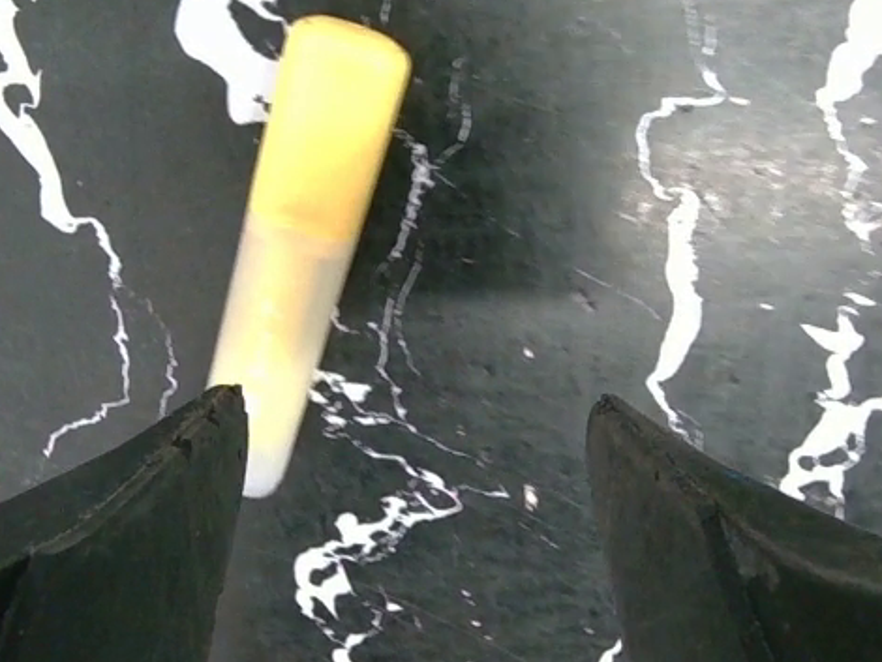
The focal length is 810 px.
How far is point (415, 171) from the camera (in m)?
0.18
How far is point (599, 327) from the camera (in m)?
0.19
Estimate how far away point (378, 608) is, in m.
0.24
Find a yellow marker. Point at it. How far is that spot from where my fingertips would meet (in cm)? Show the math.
Where the fingertips would meet: at (413, 406), depth ≈ 14.9 cm
Yellow marker: at (344, 66), depth ≈ 15.2 cm
Forward = object depth − fingertip depth = 15.2 − 14.9 = 0.3 cm
Right of the fingertips ≈ -1.3 cm
Down from the fingertips ≈ -6.3 cm
Straight-line distance = √(forward² + right² + down²) = √(0.3² + (-1.3)² + (-6.3)²) = 6.4 cm
